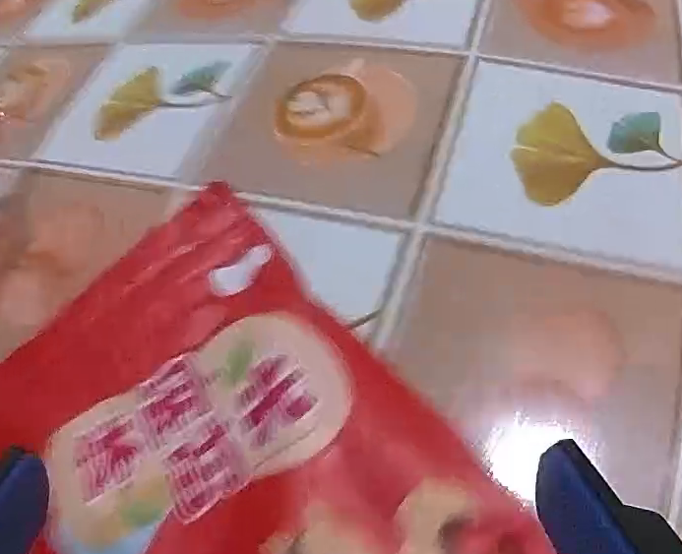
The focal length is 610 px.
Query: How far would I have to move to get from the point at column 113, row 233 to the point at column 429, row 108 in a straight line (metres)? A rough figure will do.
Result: approximately 0.13 m
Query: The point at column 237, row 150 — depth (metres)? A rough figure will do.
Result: approximately 0.24 m
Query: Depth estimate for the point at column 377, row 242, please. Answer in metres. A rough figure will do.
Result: approximately 0.20 m
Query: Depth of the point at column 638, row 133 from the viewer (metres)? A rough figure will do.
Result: approximately 0.20 m
